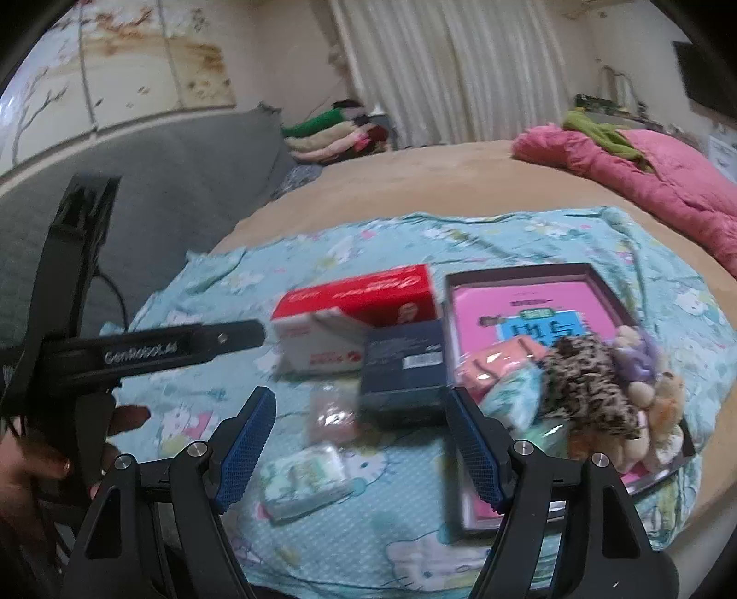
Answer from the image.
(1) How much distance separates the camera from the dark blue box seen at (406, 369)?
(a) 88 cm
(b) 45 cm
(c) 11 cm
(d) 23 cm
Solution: d
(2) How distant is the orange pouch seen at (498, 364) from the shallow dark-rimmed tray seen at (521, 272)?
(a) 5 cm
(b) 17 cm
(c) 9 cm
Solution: b
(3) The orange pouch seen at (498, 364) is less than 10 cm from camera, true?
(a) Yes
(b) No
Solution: b
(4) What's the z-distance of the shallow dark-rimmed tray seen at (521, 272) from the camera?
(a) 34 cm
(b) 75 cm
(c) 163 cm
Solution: a
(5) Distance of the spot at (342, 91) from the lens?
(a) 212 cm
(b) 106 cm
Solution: a
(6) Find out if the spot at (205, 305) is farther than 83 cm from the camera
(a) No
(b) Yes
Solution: a
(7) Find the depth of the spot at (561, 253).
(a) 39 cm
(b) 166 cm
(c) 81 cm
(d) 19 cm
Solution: a
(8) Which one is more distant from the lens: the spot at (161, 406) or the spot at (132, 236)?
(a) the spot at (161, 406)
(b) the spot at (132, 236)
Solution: b
